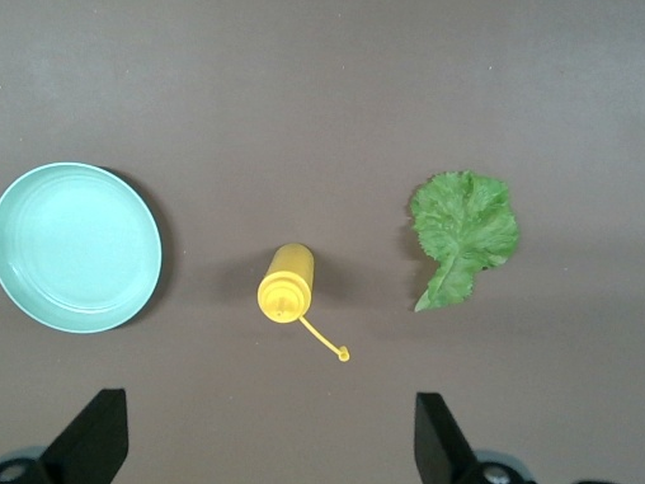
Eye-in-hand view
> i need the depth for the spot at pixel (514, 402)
Somewhere near 610 millimetres.
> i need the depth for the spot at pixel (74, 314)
Somewhere near 576 millimetres.
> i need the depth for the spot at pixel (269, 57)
Somewhere near 527 millimetres.
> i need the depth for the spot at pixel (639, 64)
Somewhere near 528 millimetres.
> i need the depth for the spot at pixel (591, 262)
Somewhere near 574 millimetres.
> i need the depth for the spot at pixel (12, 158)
Somewhere near 552 millimetres.
